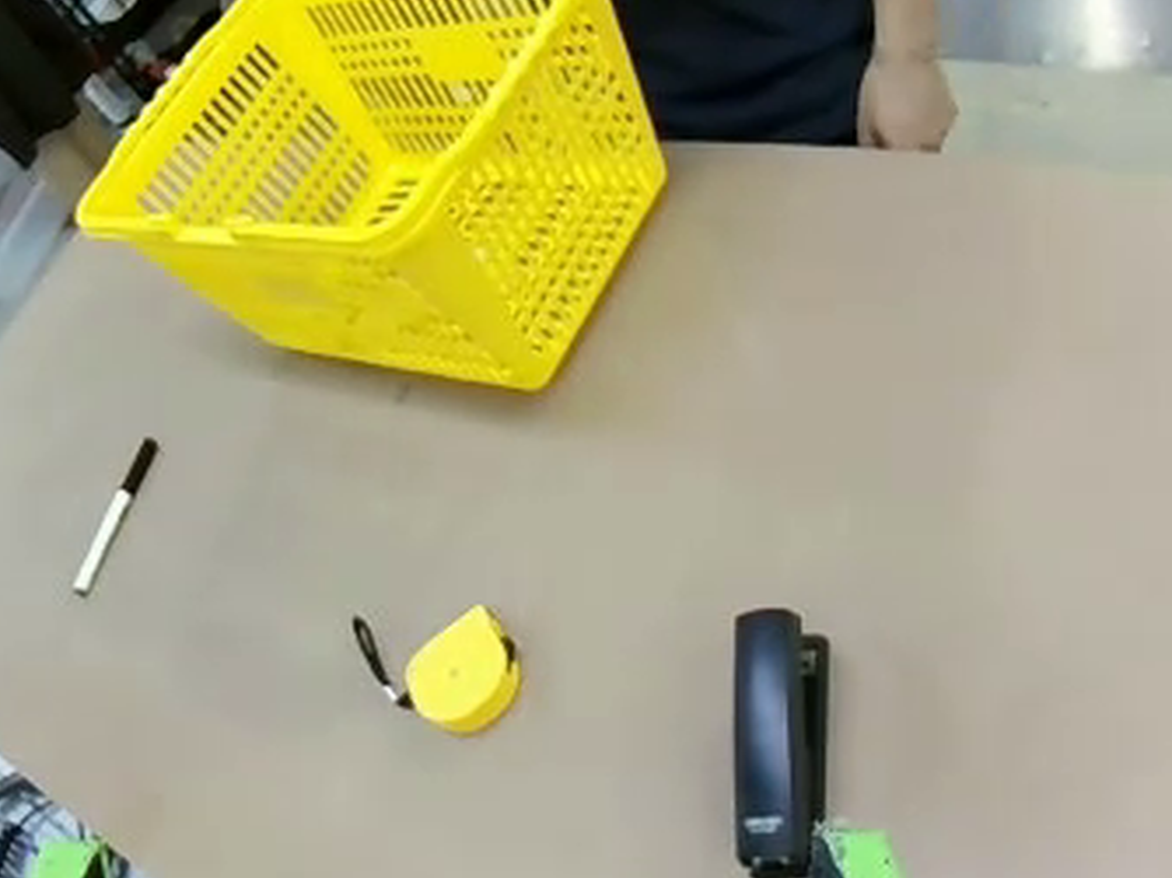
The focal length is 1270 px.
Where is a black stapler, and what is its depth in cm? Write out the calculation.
Position in the image: (781, 666)
Edge pixels: (781, 610), (781, 876)
Size in pixels = 876 - 610 = 266 px
Physical size ≈ 11.8 cm
Depth = focal length * physical size / size in pixels = 1270 * 11.8 / 266 = 56.3 cm
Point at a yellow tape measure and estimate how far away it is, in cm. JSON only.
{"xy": [463, 680], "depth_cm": 66.6}
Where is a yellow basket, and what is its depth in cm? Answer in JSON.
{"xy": [323, 148], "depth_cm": 97.3}
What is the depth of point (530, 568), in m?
0.716
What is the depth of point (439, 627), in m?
0.727
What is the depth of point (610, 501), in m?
0.711
